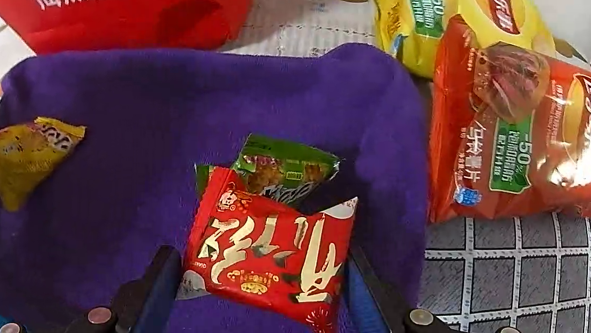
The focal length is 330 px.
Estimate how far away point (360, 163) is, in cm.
16.9
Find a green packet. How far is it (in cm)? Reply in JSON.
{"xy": [281, 171], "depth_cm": 14.4}
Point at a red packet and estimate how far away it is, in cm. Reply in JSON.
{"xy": [252, 250], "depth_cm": 10.0}
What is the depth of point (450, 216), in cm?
16.0
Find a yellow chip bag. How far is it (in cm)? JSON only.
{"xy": [21, 155], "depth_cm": 18.8}
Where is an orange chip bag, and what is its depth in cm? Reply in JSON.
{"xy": [530, 131], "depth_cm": 13.5}
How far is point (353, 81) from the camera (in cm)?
18.1
